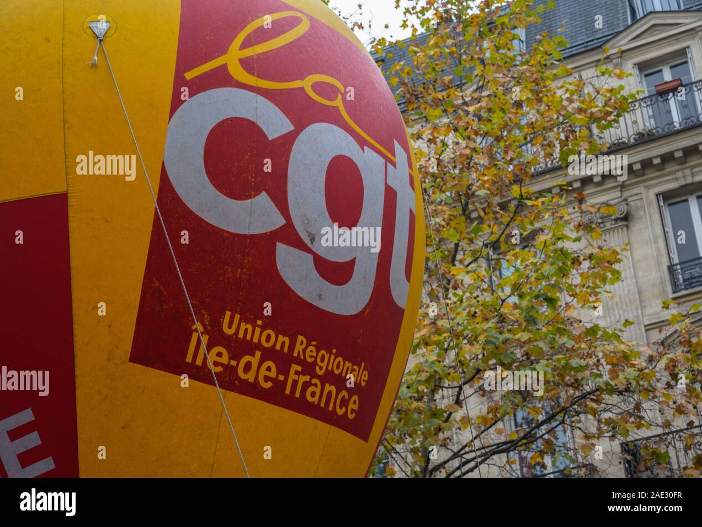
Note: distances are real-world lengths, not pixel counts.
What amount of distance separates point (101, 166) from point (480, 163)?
10933mm

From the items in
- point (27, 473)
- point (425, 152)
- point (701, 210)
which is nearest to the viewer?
point (27, 473)

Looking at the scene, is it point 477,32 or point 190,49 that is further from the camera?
point 477,32

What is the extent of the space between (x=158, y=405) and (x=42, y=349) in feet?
2.23

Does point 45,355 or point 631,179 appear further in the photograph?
point 631,179

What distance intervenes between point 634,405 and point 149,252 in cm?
961

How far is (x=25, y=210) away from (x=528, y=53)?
45.4 ft

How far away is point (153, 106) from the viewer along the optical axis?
5313 mm

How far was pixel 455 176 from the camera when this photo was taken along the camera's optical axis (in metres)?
15.0

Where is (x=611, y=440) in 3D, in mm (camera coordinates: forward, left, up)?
(13000, -3664, -2490)

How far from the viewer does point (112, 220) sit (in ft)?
16.6

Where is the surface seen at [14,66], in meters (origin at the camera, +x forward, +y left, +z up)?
(5.32, 1.94, 1.14)

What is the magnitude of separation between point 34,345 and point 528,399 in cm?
982

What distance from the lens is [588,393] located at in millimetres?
12625

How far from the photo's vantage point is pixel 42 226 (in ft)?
16.4

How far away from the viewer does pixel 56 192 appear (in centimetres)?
504

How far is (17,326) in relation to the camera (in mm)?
4918

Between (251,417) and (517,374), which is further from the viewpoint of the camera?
(517,374)

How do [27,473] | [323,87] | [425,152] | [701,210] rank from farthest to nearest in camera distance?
[701,210], [425,152], [323,87], [27,473]

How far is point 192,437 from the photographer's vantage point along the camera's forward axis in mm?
5078

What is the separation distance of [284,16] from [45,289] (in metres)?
2.55

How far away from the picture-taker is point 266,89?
571 cm

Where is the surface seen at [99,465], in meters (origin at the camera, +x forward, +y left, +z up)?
(4.95, 1.35, -1.09)
